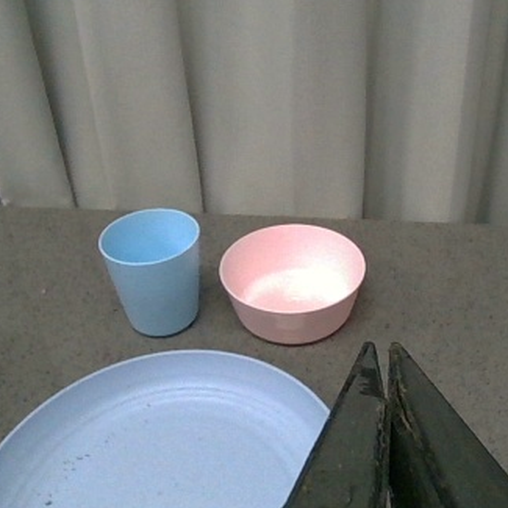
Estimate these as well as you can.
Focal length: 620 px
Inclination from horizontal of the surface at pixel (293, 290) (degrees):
11
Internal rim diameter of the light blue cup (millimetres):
71
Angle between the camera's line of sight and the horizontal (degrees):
35
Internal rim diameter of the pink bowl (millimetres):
114
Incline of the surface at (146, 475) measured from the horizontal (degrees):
1
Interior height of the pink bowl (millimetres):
45
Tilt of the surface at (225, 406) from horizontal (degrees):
21
